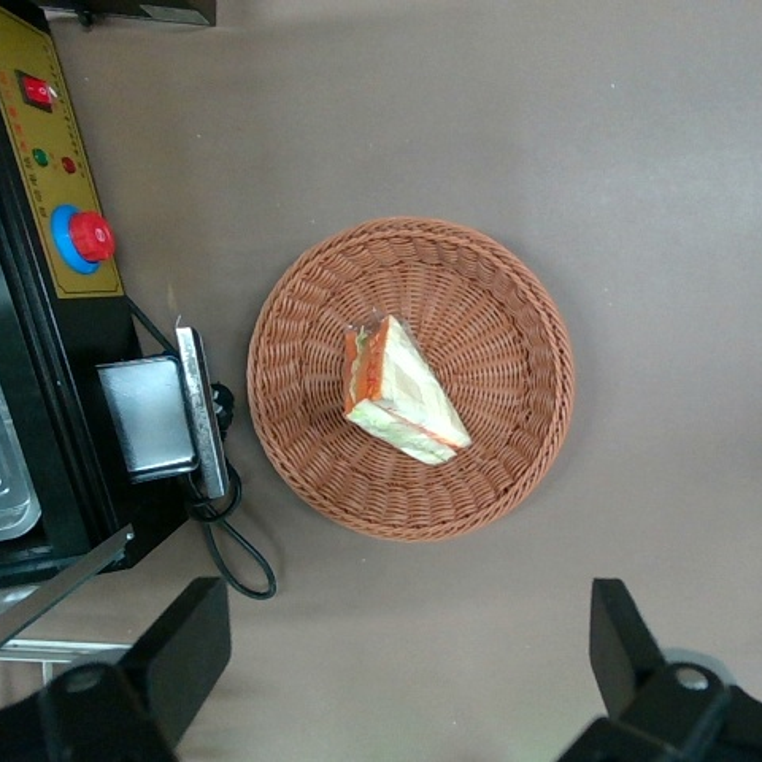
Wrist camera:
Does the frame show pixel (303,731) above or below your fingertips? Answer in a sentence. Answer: Pixel (303,731) appears below the fingertips in the frame.
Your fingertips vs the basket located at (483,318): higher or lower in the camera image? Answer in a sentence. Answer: In the camera image, the fingertips appear lower than the basket located at (483,318).
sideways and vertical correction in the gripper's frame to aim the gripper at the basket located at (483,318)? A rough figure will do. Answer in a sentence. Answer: In the tool frame, pointing the fingers straight at the basket located at (483,318) calls for a shift of 3 centimeters right and 5 centimeters up.
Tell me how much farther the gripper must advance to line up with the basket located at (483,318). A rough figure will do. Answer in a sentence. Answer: Only counting the approach direction, the basket located at (483,318) is forward of the fingertip plane by 43 centimeters.
